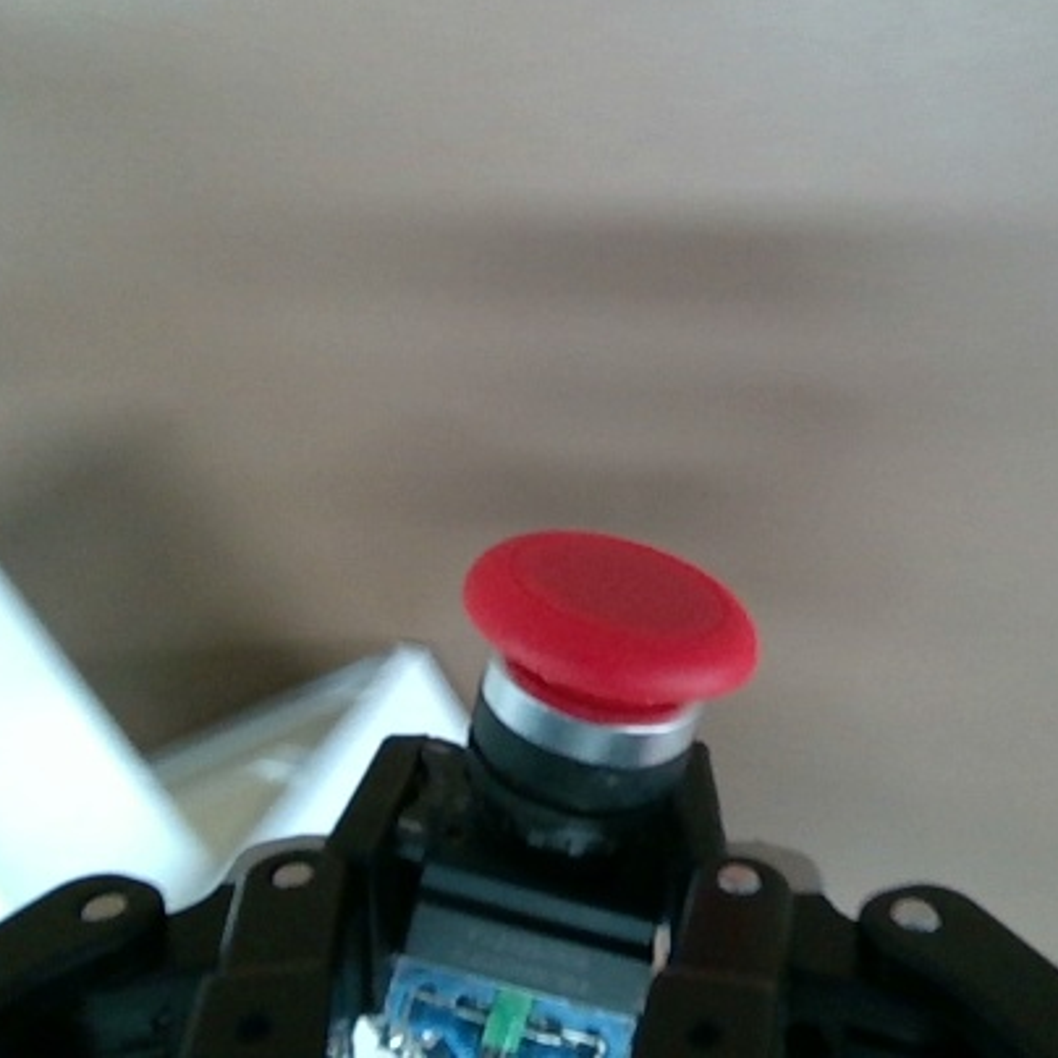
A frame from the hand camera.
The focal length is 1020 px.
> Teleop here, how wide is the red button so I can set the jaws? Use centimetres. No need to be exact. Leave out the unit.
4
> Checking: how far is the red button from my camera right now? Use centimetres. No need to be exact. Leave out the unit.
12
